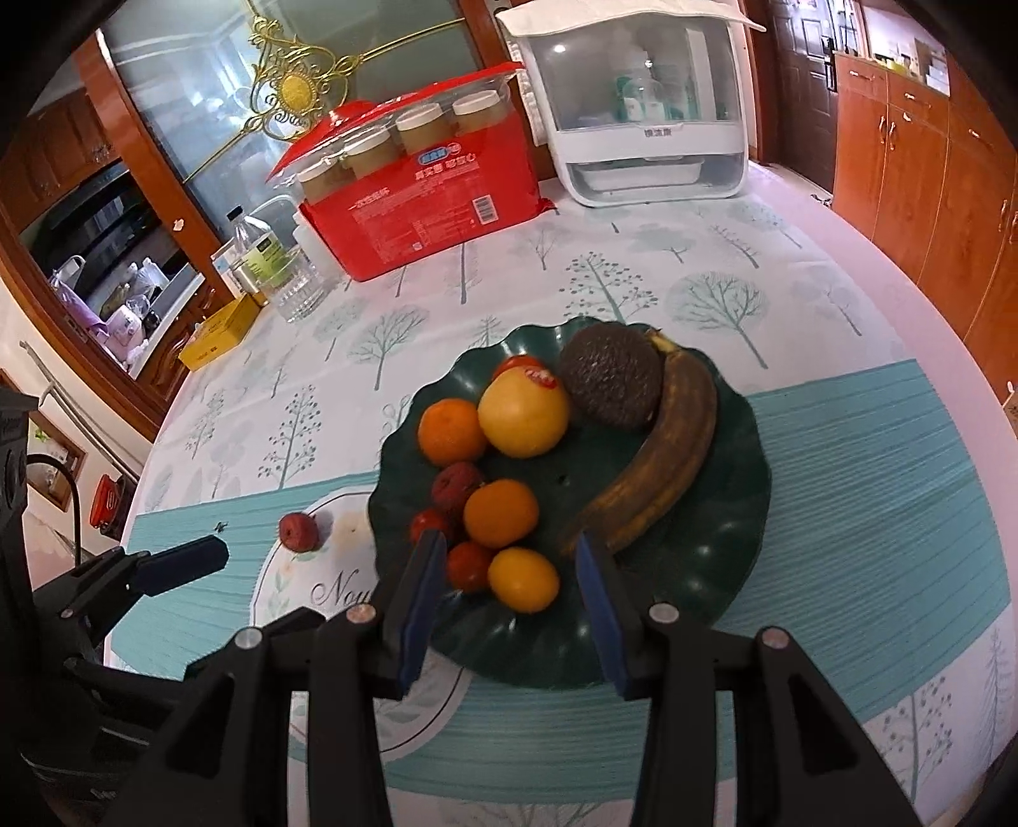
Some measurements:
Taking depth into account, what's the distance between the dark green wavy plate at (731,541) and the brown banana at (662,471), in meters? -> I get 0.05m.
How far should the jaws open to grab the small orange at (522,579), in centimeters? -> About 4cm, judging by the image.
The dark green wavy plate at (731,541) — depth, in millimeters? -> 164mm or so.
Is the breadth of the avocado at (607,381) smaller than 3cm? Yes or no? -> no
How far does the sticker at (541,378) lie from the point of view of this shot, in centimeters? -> Close to 22cm.
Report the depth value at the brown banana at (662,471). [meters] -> Around 0.19m.
